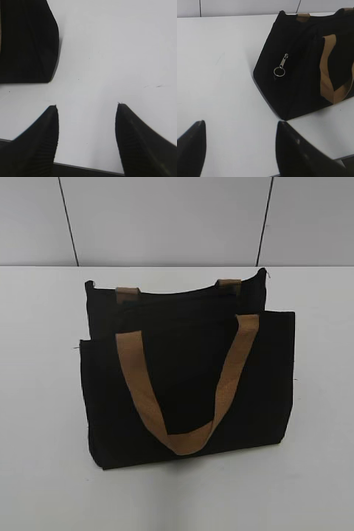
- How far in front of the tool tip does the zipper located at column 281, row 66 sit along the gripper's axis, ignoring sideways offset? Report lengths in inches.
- The zipper located at column 281, row 66 is 9.2 in ahead.
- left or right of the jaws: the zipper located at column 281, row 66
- The zipper located at column 281, row 66? right.
